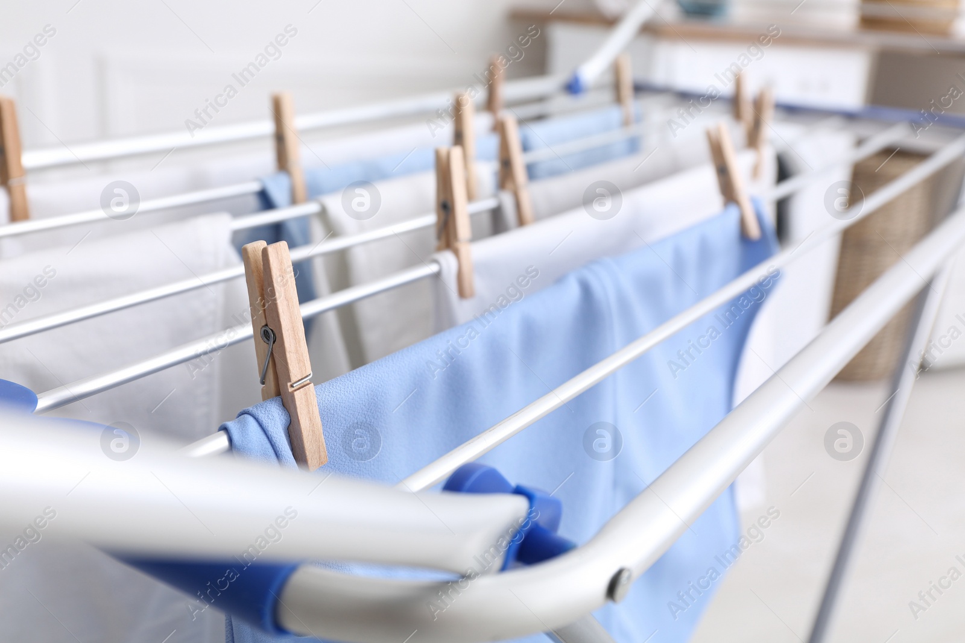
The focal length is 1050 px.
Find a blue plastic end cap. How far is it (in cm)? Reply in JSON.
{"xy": [225, 587], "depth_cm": 25.0}
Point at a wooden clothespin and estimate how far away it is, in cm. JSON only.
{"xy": [284, 347], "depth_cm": 30.6}
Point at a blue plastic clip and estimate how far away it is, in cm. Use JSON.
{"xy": [535, 522], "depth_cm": 29.0}
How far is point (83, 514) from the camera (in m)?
0.199
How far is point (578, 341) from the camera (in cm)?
42.1
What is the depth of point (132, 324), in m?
0.404
